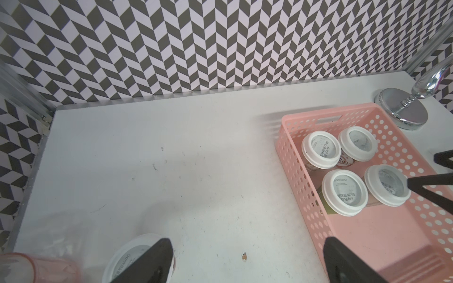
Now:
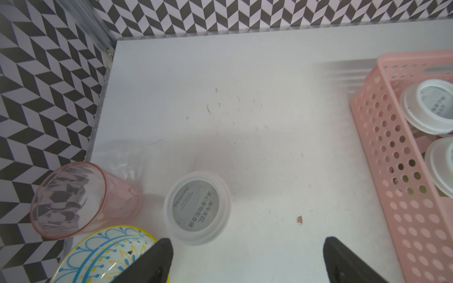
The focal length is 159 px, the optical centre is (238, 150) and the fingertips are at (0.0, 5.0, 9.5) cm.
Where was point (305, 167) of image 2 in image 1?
[245, 207]
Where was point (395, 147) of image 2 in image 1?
[303, 181]
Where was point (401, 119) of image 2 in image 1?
[300, 162]
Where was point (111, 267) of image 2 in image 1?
out of view
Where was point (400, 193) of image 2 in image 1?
[313, 216]
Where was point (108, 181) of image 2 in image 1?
[37, 268]
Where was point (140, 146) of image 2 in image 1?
[79, 216]
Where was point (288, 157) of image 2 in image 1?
[230, 200]
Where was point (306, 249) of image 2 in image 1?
out of view
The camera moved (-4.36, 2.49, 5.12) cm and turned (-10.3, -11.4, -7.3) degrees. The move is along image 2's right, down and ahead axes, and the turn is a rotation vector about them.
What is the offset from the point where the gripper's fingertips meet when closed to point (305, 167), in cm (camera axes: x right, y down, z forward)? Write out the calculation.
Same point in image 1: (245, 207)
Lens distortion: small
Without the rotation = (245, 207) rotated by (10.3, 11.4, 7.3) degrees = (271, 180)
Disparity in x = 271 - 305 = -34 px
Pixels from centre = 271 - 238 = 33 px
Depth = (focal length * move right - pixels from centre * move ahead) / disparity = (159 * (-4.36) - 33 * 5.12) / (-34) = (-693.24 - 168.96) / (-34) = -862.2 / (-34) = 25.4 cm
Right of the camera = (x - centre x) * depth / focal length = (305 - 238) * 25.4 / 159 = 10.7 cm
Down from the camera = (y - centre y) * depth / focal length = (167 - 150) * 25.4 / 159 = 2.7 cm
Offset = (right, down, depth) - fingertips = (10.7, 2.7, 25.4) - (0.0, 5.0, 9.5) = (10.7, -2.3, 15.9) cm
Would the fingertips close on that exact spot? no
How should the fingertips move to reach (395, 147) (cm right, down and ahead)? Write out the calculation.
Same point in image 1: (303, 181)
Lens distortion: small
Without the rotation = (303, 181) rotated by (10.3, 11.4, 7.3) degrees = (338, 164)
Disparity in x = 338 - 395 = -57 px
Pixels from centre = 338 - 238 = 100 px
Depth = (focal length * move right - pixels from centre * move ahead) / disparity = (159 * (-4.36) - 100 * 5.12) / (-57) = (-693.24 - 512) / (-57) = -1205.24 / (-57) = 21.1 cm
Right of the camera = (x - centre x) * depth / focal length = (395 - 238) * 21.1 / 159 = 20.8 cm
Down from the camera = (y - centre y) * depth / focal length = (147 - 150) * 21.1 / 159 = -0.4 cm
Offset = (right, down, depth) - fingertips = (20.8, -0.4, 21.1) - (0.0, 5.0, 9.5) = (20.8, -5.4, 11.6) cm
Would the fingertips close on that exact spot? no
